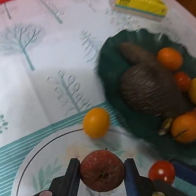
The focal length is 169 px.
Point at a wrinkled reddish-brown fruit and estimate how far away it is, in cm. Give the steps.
Position in the image: (101, 174)
Edges: (87, 187), (116, 155)
Span in pixels = √((116 - 87)² + (187 - 155)²) = 43 px
Actual span ≈ 2.9 cm
Distance from the camera = focal length × actual span / span in pixels = 169 × 2.9 / 43 = 11.4 cm
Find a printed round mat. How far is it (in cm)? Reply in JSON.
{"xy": [34, 171], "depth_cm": 17.2}
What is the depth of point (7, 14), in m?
0.257
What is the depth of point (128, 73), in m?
0.193
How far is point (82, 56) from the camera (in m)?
0.250
